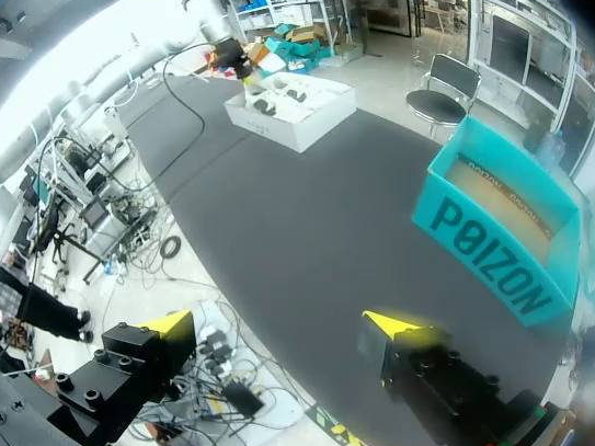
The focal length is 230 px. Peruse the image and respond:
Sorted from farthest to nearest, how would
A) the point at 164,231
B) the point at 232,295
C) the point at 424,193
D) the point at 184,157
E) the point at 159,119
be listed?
1. the point at 164,231
2. the point at 159,119
3. the point at 184,157
4. the point at 232,295
5. the point at 424,193

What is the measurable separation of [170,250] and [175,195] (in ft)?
3.52

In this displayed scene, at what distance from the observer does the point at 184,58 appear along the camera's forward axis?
11.405ft

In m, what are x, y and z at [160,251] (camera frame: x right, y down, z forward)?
(-1.054, 0.214, 1.557)

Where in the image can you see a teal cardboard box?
(496,240)

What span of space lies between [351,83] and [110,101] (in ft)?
13.19

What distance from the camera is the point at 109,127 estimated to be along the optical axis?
9.068 feet

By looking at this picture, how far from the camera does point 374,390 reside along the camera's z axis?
313mm

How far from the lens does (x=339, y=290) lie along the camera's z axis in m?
0.43

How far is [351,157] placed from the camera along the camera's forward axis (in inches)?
23.96

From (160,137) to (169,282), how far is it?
0.98 meters

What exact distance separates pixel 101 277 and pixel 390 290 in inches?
92.31

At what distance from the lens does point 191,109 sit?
104.4 centimetres

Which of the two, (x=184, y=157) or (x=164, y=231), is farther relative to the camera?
(x=164, y=231)

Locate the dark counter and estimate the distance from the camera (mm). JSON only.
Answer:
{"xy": [299, 218], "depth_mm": 535}

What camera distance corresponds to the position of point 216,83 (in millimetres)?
1192

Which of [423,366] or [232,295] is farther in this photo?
[232,295]

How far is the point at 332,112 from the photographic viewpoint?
648 mm

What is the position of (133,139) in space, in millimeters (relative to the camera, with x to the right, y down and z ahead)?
(-991, -526, 1088)
